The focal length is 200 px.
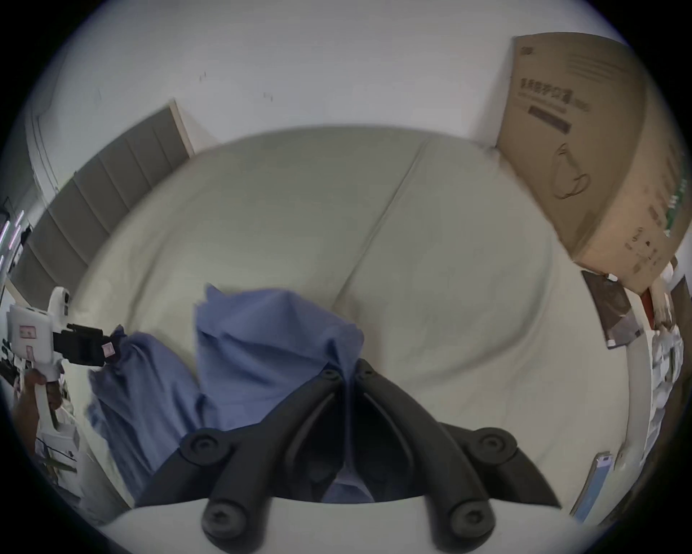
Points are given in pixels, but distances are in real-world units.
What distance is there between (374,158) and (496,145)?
22.21 inches

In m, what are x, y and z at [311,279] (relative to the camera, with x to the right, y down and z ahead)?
(-0.041, 0.002, 0.244)

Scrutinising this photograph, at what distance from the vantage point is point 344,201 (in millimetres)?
334

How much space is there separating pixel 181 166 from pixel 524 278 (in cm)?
143.7

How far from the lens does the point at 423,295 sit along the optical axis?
21.9 cm

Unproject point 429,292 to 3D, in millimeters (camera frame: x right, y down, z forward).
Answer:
(95, 17, 220)

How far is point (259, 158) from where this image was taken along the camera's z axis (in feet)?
1.76

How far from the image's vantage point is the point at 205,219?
36.0 cm

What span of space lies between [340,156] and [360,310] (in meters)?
0.42

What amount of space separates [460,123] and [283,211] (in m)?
0.74

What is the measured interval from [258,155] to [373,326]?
25.90 inches

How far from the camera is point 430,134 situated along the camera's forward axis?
23.30 inches

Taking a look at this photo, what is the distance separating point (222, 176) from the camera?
0.50 metres

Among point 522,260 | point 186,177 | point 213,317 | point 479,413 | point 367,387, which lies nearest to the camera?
point 367,387

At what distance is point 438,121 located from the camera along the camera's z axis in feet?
1.87

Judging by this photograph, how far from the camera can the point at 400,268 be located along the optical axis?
0.797 feet

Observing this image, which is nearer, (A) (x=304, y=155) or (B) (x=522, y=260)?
(B) (x=522, y=260)

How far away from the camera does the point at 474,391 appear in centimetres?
15.2

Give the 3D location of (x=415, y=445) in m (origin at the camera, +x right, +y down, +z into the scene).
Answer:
(0.021, 0.051, 0.046)

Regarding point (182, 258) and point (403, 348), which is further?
point (182, 258)

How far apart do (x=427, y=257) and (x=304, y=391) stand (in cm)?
22.3

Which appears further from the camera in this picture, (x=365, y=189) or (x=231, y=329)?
(x=365, y=189)

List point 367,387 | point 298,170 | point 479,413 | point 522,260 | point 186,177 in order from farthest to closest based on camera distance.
1. point 186,177
2. point 298,170
3. point 522,260
4. point 479,413
5. point 367,387
